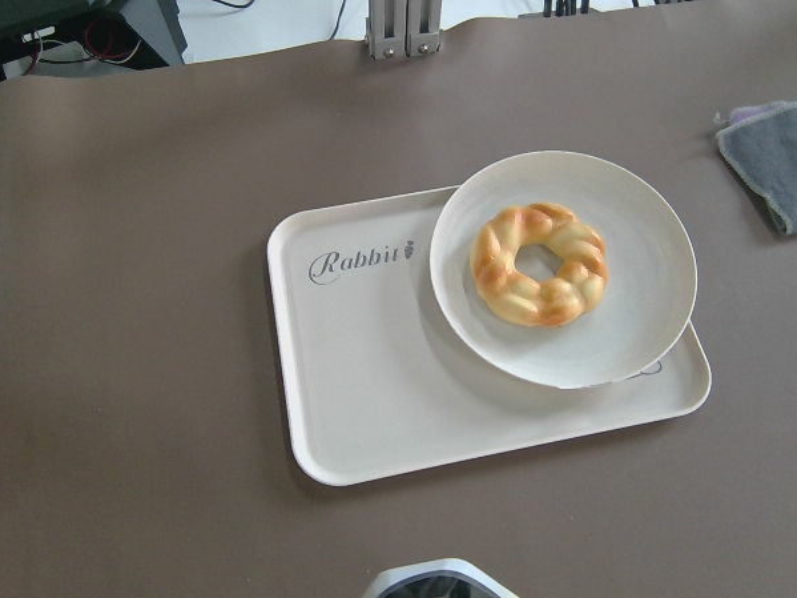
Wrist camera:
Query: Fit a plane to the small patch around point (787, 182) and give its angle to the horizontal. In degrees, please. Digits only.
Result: 4
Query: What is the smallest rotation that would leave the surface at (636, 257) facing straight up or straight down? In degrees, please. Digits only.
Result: 15
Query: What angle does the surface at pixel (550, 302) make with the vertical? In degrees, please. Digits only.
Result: 76
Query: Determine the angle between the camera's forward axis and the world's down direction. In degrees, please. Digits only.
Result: 25
